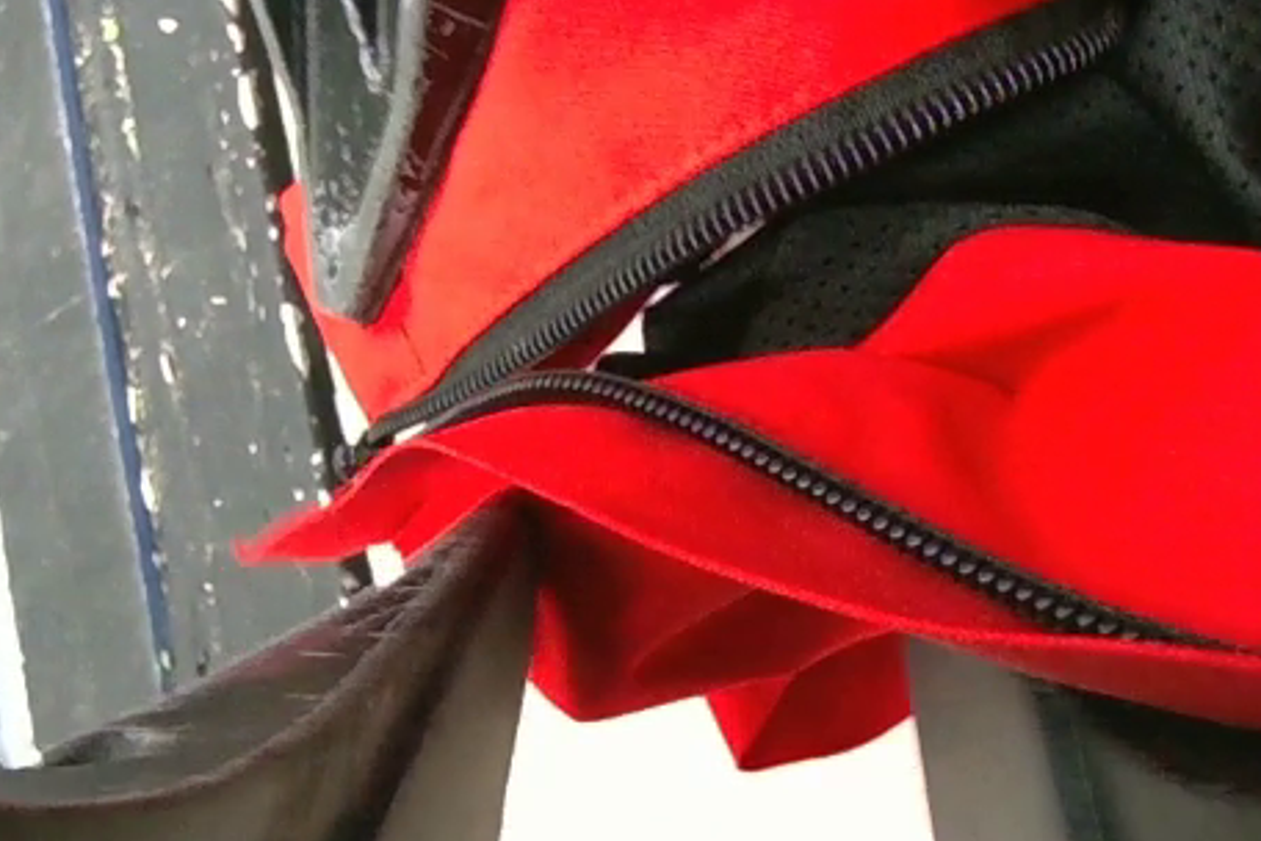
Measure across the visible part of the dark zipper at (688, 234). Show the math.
Real span ≈ 8.7 cm
Edge pixels: (454, 365), (1109, 1)
Apparent span = √((1109 - 454)² + (365 - 1)²) = 749 px
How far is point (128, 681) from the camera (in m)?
0.298
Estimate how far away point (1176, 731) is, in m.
0.076
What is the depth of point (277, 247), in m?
0.293
